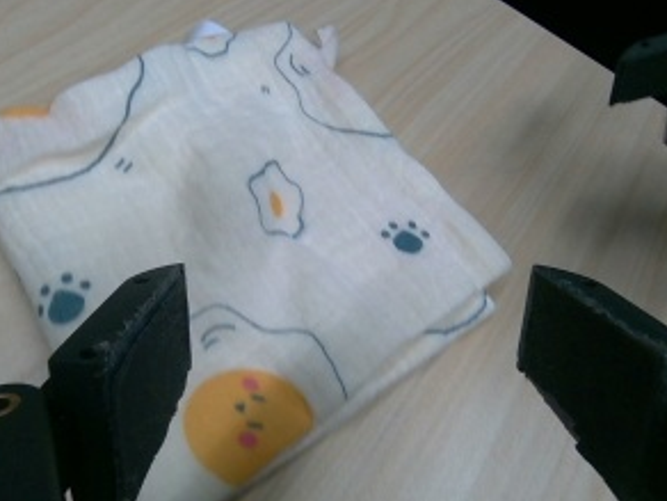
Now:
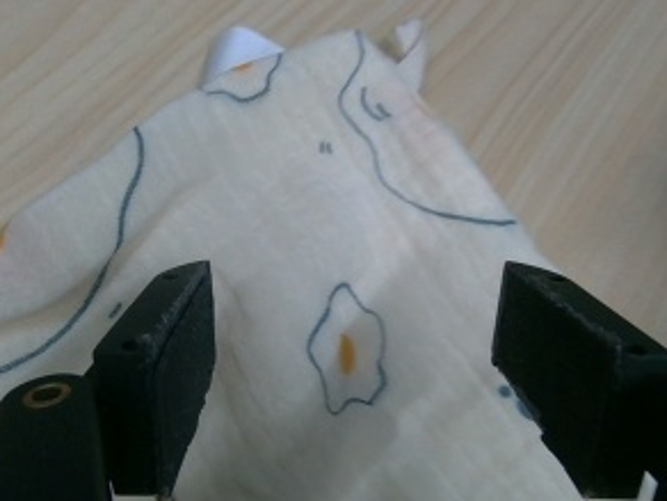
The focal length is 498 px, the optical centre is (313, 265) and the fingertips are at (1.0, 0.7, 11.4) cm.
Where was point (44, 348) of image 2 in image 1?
[72, 177]
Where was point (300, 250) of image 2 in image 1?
[246, 138]
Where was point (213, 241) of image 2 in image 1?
[187, 126]
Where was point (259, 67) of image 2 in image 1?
[221, 38]
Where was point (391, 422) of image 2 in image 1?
[308, 249]
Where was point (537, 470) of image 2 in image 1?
[407, 281]
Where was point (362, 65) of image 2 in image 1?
[290, 40]
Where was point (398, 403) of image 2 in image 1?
[312, 239]
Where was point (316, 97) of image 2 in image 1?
[259, 57]
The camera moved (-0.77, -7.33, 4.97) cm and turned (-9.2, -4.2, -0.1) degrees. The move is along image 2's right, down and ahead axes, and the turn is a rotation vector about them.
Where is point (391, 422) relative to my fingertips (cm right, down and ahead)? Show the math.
Same point in image 1: (308, 249)
Lens distortion: small
Corrected for the turn = (308, 249) rotated by (9.2, 4.2, 0.1) degrees = (345, 168)
Parallax in y = 168 − 422 = -254 px
Pixels from centre = 168 − 265 = -97 px
Depth = (focal length × move down − pixels from centre × move ahead) / parallax = (498 × (-7.33) − (-97) × 4.97) / (-254) = (-3650.34 − (-482.09)) / (-254) = -3168.25 / (-254) = 12.5 cm
Right of the camera = (x − centre x) × depth / focal length = (391 − 313) × 12.5 / 498 = 2.0 cm
Down from the camera = (y − centre y) × depth / focal length = (422 − 265) × 12.5 / 498 = 3.9 cm
Offset = (right, down, depth) − fingertips = (2.0, 3.9, 12.5) − (1.0, 0.7, 11.4) = (1.0, 3.2, 1.1) cm
Between the fingers? no
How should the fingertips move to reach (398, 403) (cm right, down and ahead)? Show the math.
Same point in image 1: (312, 239)
Lens distortion: small
Corrected for the turn = (312, 239) rotated by (9.2, 4.2, 0.1) degrees = (349, 157)
Parallax in y = 157 − 403 = -246 px
Pixels from centre = 157 − 265 = -108 px
Depth = (focal length × move down − pixels from centre × move ahead) / parallax = (498 × (-7.33) − (-108) × 4.97) / (-246) = (-3650.34 − (-536.76)) / (-246) = -3113.58 / (-246) = 12.7 cm
Right of the camera = (x − centre x) × depth / focal length = (398 − 313) × 12.7 / 498 = 2.2 cm
Down from the camera = (y − centre y) × depth / focal length = (403 − 265) × 12.7 / 498 = 3.5 cm
Offset = (right, down, depth) − fingertips = (2.2, 3.5, 12.7) − (1.0, 0.7, 11.4) = (1.2, 2.8, 1.3) cm
Between the fingers? no
